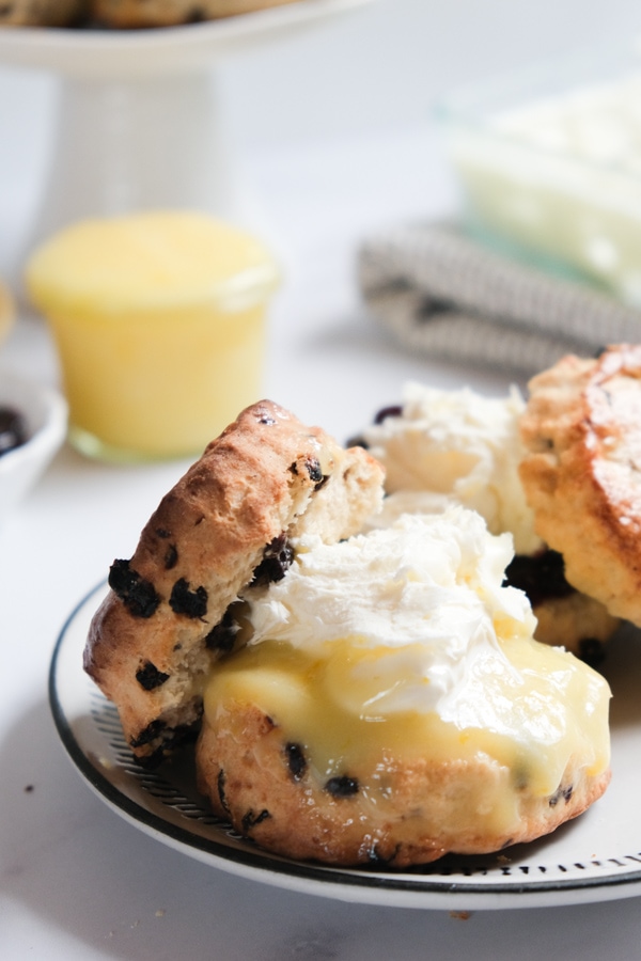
<question>Which one is farther, camera-wise: the split scone @ (x=399, y=705) or the jar of yellow curd?</question>
<answer>The jar of yellow curd</answer>
<question>Please compute the straight-line distance between the point at (x=303, y=821) and the split scone @ (x=399, y=705).</question>
<answer>~2.4 cm</answer>
<question>Is the point at (x=432, y=363) nearer to the point the photo was taken from than the point at (x=303, y=821)? True or false?</question>
<answer>False</answer>
<question>Distance of the jar of yellow curd @ (x=154, y=329) relative to the point at (x=635, y=304)?</question>
<answer>~14.5 cm</answer>
<question>Find the depth of the point at (x=452, y=759).</question>
<answer>~28.4 cm</answer>
<question>the depth at the point at (x=635, y=304)?</question>
<answer>~52.1 cm</answer>
<question>Straight-line distance, the point at (x=432, y=363) to the point at (x=452, y=759)?</question>
<answer>~28.7 cm</answer>
